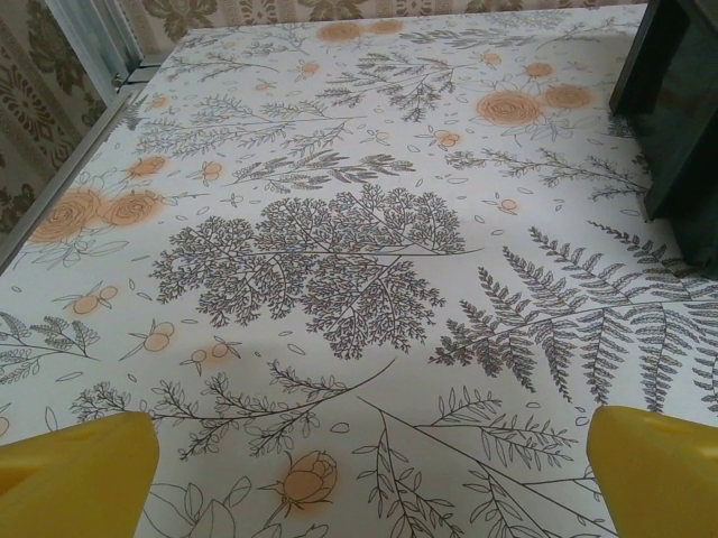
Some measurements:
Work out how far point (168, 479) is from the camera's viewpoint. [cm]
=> 15.5 cm
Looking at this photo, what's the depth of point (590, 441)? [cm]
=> 9.4 cm
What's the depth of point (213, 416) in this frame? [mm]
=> 169 mm
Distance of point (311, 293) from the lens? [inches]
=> 8.0 in
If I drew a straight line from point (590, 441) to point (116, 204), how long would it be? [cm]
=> 26.5 cm
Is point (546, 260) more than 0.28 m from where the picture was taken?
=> No
